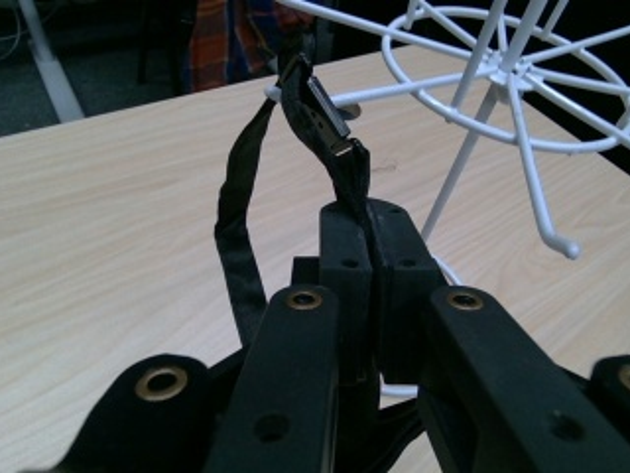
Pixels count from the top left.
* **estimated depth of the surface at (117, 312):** 12 in.
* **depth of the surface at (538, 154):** 19 in.
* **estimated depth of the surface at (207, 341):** 12 in.
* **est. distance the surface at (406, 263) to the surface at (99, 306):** 11 in.
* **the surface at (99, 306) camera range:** 12 in.
